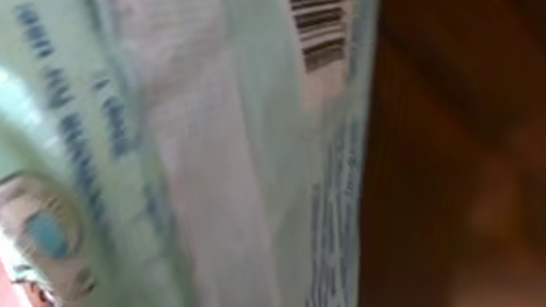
Q: Which one is deeper in the image, the spot at pixel (x=152, y=97) or the spot at pixel (x=441, y=208)?
A: the spot at pixel (x=441, y=208)
Q: What's the straight distance from the spot at pixel (x=441, y=208) over to the spot at pixel (x=174, y=215)? A rough figure will do.
A: 47 millimeters
Q: Please tell me the depth of the spot at pixel (x=174, y=215) as seen from the camera. A rough figure will do.
A: 74 millimeters
Q: Tell me how far into the scene the spot at pixel (x=8, y=50) sits, measured from the camera. A rough figure will do.
A: 64 millimeters
Q: how far is the spot at pixel (x=8, y=50) from the spot at pixel (x=152, y=97) in real life
A rough figure will do.
A: 17 millimeters
Q: The spot at pixel (x=158, y=113) is how far from the spot at pixel (x=247, y=215)? A rough figure will do.
A: 19 millimeters
Q: How far does the camera sit from the spot at pixel (x=158, y=113)? A rough figure will do.
A: 72 millimeters
Q: Guess how far the spot at pixel (x=39, y=169) is from the lens. A rough figure will do.
A: 66 millimeters
